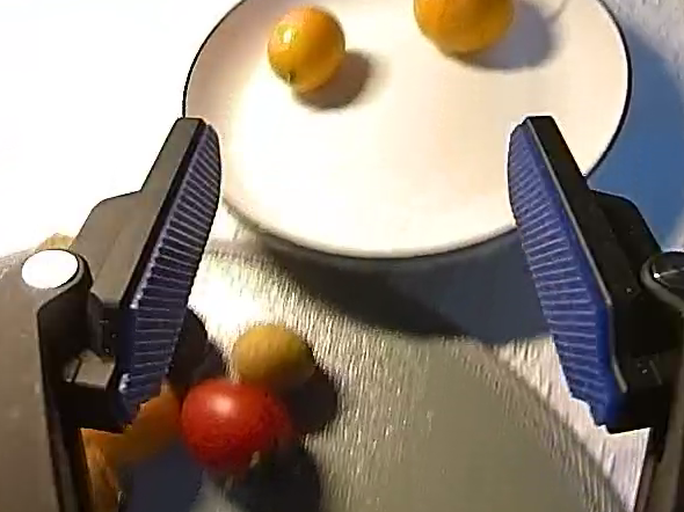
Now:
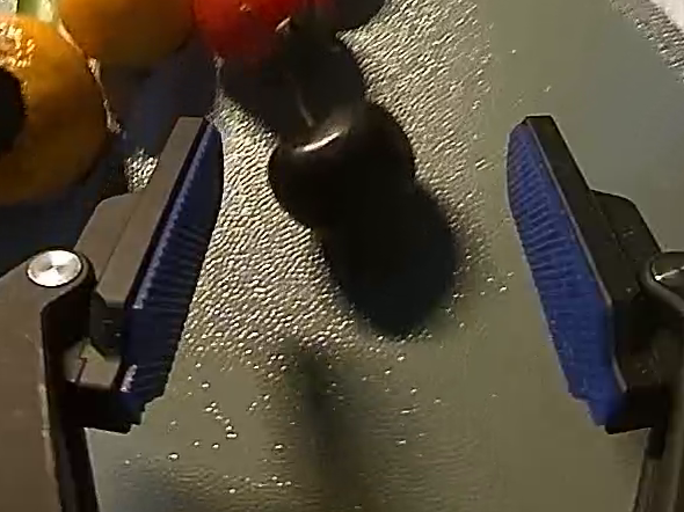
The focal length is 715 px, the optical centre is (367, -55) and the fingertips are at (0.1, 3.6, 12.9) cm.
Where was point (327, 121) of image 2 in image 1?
out of view
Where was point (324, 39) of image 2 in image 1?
[286, 462]
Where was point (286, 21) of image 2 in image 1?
[256, 456]
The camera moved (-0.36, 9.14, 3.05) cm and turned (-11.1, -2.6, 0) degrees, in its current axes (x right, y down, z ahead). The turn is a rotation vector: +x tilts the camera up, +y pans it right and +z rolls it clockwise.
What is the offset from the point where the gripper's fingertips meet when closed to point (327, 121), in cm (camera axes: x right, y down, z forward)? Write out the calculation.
In image 1: out of view, so can't triangulate
Depth ~ 13.4 cm
Right of the camera = (x - centre x) * depth / focal length = (327 - 367) * 13.4 / 715 = -0.7 cm
Down from the camera = (y - centre y) * depth / focal length = (121 - (-55)) * 13.4 / 715 = 3.3 cm
Offset = (right, down, depth) - fingertips = (-0.7, 3.3, 13.4) - (0.1, 3.6, 12.9) = (-0.8, -0.3, 0.5) cm
Between the fingers? maybe
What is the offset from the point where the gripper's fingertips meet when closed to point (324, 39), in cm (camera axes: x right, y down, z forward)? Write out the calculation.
In image 1: (286, 462)
Lens distortion: too large to triangulate
Depth ~ 16.4 cm
Right of the camera = (x - centre x) * depth / focal length = (324 - 367) * 16.4 / 715 = -1.0 cm
Down from the camera = (y - centre y) * depth / focal length = (39 - (-55)) * 16.4 / 715 = 2.2 cm
Offset = (right, down, depth) - fingertips = (-1.0, 2.2, 16.4) - (0.1, 3.6, 12.9) = (-1.1, -1.4, 3.5) cm
Between the fingers? no
